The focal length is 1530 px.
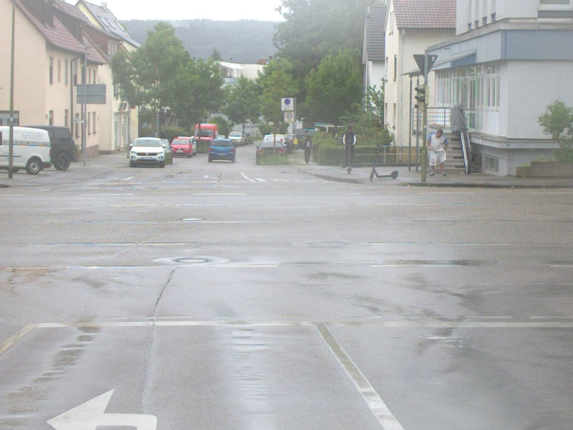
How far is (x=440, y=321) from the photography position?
1585 centimetres

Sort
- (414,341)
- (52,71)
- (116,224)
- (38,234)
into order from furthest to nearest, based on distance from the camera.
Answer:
(52,71)
(116,224)
(38,234)
(414,341)

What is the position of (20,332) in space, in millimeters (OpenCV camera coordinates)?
(-2638, 1156, 15064)

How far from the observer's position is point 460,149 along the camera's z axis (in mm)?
52308

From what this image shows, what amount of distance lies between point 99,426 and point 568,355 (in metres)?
5.50

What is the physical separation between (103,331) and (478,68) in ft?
163

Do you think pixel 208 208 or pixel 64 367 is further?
pixel 208 208

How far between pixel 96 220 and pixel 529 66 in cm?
2165

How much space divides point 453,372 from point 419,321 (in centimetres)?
403

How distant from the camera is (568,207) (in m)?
35.5

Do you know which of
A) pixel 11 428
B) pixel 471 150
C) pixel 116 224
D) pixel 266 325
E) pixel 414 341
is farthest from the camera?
pixel 471 150

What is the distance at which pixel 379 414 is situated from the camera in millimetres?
9753

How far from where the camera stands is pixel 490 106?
5849 cm

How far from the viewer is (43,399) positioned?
10.4m

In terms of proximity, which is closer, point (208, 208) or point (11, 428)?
point (11, 428)

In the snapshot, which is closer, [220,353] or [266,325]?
[220,353]

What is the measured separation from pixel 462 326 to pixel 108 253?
38.7 ft

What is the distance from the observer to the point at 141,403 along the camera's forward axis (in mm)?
10086

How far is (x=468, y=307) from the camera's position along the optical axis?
17453 millimetres

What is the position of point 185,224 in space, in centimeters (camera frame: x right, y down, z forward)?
(-207, 20, 3127)

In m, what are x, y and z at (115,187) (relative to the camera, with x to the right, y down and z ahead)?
(-4.67, -0.74, 41.41)

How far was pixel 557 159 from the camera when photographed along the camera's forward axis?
1833 inches

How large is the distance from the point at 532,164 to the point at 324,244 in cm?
2066
